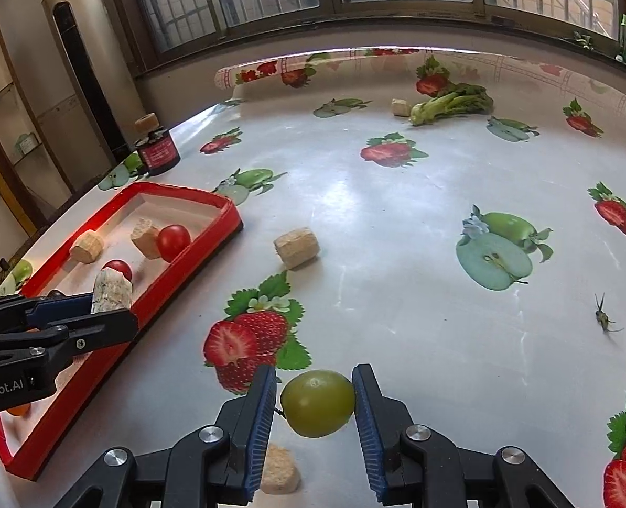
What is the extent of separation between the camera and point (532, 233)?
22.0cm

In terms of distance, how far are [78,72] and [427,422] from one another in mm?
2161

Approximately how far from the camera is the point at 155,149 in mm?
419

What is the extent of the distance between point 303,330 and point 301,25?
4.647 ft

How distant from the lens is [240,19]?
137.9 cm

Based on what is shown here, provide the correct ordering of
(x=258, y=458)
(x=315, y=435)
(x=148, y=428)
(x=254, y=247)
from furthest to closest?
(x=254, y=247), (x=148, y=428), (x=315, y=435), (x=258, y=458)

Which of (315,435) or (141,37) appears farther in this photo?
(141,37)

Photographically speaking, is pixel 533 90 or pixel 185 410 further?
pixel 533 90

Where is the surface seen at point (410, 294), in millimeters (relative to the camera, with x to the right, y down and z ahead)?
(63, 25, 201)

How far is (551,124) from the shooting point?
1.206 feet

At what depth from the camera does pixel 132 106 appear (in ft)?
5.403

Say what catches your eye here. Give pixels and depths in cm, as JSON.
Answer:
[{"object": "round green fruit", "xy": [317, 404], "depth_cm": 9.8}]

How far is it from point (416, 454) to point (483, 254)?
0.186 metres

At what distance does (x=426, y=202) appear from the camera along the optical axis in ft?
0.876

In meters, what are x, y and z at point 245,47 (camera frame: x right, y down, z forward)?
(-0.324, -1.032, 1.334)

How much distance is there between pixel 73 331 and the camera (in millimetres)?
124

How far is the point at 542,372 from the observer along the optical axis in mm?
142

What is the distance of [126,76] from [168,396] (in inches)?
83.11
